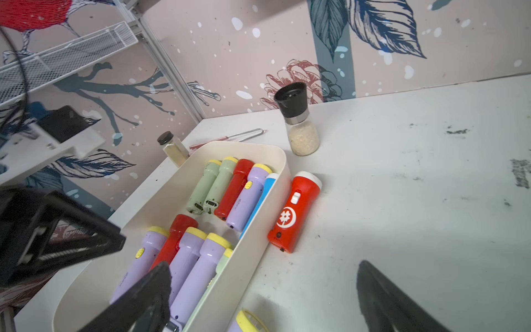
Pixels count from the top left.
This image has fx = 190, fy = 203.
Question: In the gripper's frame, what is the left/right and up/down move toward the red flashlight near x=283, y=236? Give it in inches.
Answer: 1.0 inches right, 4.5 inches down

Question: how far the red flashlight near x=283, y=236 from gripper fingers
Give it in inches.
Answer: 6.9 inches

